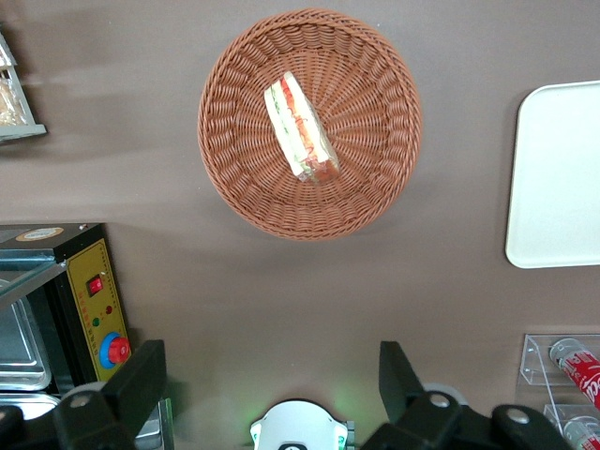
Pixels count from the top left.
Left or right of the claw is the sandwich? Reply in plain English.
Easy: right.

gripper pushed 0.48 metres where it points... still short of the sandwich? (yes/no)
no

